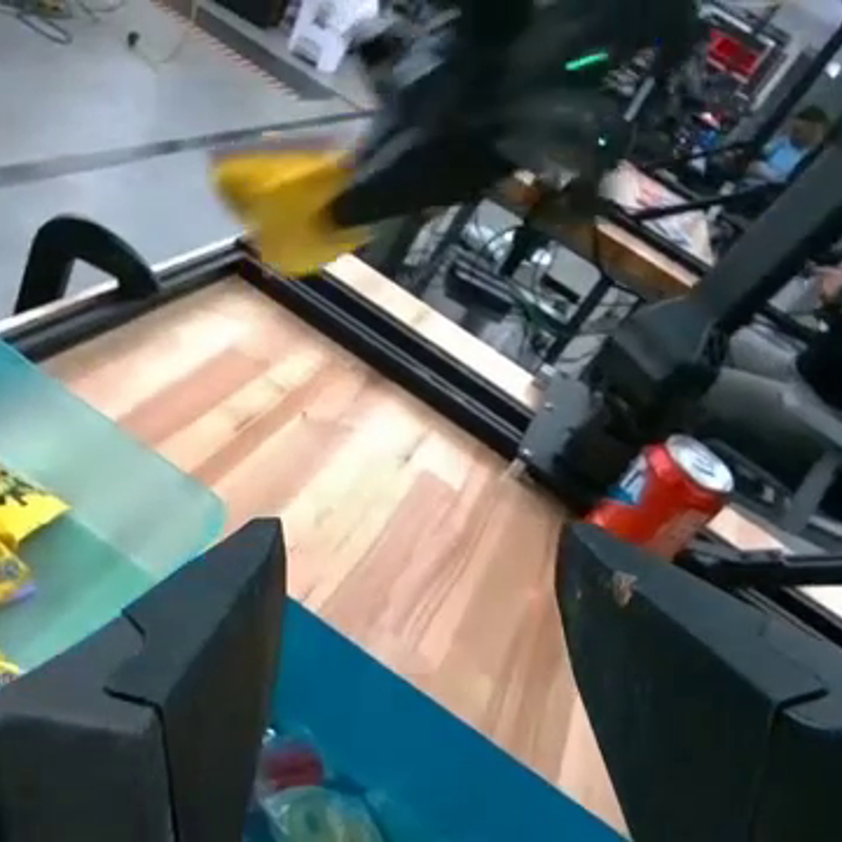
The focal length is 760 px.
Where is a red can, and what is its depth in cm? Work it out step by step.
Pixel: (674, 487)
Edges: (629, 469), (700, 527)
Size in pixels = sqrt((700 - 629)^2 + (527 - 469)^2) = 92 px
Physical size: about 6.2 cm
Depth = focal length * physical size / size in pixels = 760 * 6.2 / 92 = 51.2 cm
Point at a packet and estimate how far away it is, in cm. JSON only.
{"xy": [15, 506], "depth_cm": 37.5}
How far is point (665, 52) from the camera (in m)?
0.361
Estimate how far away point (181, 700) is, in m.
0.061
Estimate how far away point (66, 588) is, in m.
0.380
